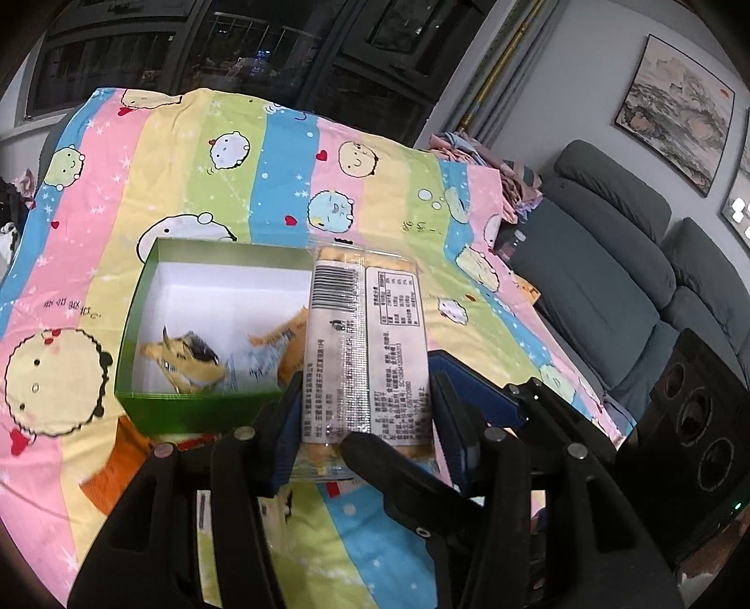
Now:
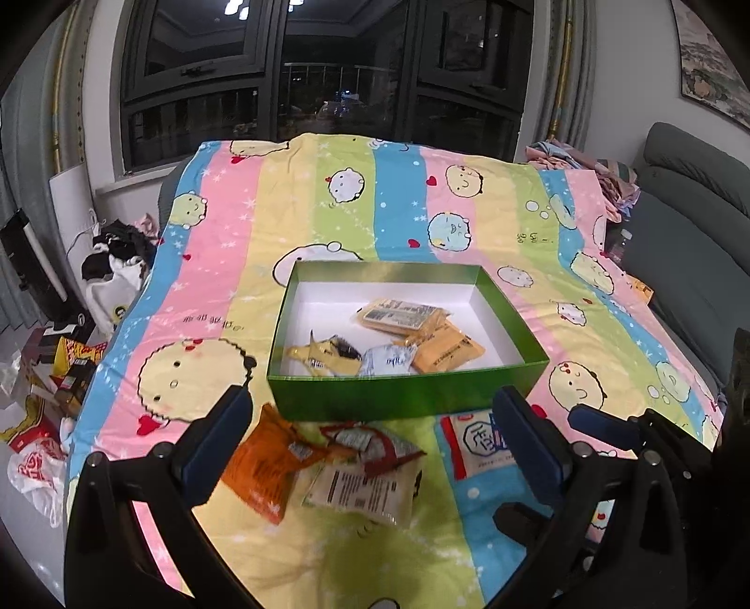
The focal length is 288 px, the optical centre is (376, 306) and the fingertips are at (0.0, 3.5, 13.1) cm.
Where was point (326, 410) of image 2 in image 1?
[183, 422]
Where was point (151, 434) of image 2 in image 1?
[23, 453]
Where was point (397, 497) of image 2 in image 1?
[269, 521]
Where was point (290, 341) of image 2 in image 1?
[145, 335]
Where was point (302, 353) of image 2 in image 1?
[155, 352]
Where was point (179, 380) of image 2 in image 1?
[40, 383]
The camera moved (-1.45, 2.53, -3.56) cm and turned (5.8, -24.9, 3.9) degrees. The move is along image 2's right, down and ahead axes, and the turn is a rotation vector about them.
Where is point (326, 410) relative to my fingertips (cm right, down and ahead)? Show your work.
Match in image 1: (183, 422)
Lens distortion: too large to triangulate
Depth by eye ≈ 24.4 cm
Right of the camera ≈ -4.4 cm
Down from the camera ≈ 9.3 cm
Offset = (right, down, depth) − fingertips = (-4.4, 9.3, 24.4) − (0.0, 3.5, 13.1) = (-4.4, 5.8, 11.3) cm
Would closing now pinch that exact spot? no
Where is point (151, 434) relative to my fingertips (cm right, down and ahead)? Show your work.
Match in image 1: (23, 453)
Lens distortion: too large to triangulate
Depth by eye ≈ 19.8 cm
Right of the camera ≈ -22.2 cm
Down from the camera ≈ 12.6 cm
Offset = (right, down, depth) − fingertips = (-22.2, 12.6, 19.8) − (0.0, 3.5, 13.1) = (-22.2, 9.1, 6.7) cm
Would closing now pinch that exact spot? no
